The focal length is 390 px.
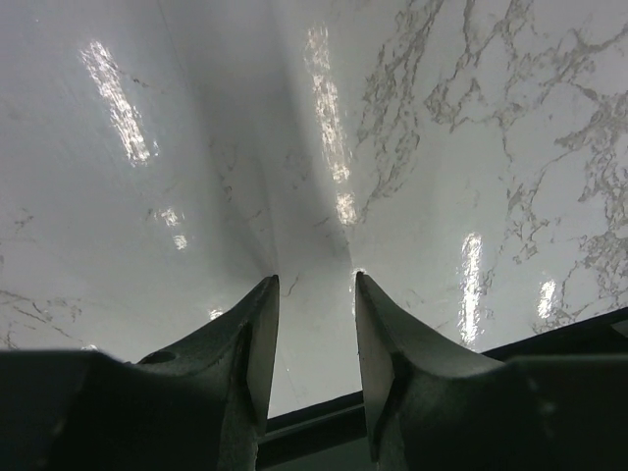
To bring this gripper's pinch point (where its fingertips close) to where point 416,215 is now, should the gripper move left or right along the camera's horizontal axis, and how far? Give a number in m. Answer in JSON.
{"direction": "right", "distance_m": 0.040}

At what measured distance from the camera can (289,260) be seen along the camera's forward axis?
0.495 ft

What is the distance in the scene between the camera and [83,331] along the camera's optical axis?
147 millimetres

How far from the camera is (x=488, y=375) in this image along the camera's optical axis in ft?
0.13

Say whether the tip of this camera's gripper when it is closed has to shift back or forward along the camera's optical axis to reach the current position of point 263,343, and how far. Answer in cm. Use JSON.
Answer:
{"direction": "back", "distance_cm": 4.3}

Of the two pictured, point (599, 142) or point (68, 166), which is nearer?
point (68, 166)

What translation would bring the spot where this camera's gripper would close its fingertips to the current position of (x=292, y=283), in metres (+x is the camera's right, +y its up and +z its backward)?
(-0.009, 0.000, -0.007)

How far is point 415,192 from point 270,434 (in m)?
0.15

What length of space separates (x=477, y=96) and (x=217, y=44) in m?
0.09

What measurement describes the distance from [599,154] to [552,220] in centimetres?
3.2

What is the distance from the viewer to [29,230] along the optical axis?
124 millimetres

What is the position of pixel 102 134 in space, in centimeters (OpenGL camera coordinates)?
(-6.5, 3.1, -11.4)

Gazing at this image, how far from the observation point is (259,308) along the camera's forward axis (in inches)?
4.25

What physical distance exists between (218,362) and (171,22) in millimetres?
91

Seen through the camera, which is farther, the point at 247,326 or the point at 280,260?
the point at 280,260

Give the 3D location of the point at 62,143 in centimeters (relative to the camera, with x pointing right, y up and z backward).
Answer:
(-7.7, 2.8, -11.3)

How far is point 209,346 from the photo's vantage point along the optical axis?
8.2 centimetres

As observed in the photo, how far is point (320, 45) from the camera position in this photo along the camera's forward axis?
11.5 cm

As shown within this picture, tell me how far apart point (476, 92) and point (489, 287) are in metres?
0.09

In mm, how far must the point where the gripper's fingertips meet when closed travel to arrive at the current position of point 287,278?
13

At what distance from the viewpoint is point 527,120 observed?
142mm

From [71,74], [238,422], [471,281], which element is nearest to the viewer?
[238,422]

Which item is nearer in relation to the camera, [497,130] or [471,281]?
[497,130]

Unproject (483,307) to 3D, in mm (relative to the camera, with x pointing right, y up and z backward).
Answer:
(81, -35, -189)

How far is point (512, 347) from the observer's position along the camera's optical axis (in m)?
0.21

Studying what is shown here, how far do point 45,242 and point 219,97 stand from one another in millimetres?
76

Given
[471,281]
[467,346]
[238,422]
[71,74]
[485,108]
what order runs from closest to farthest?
[238,422] → [71,74] → [485,108] → [471,281] → [467,346]
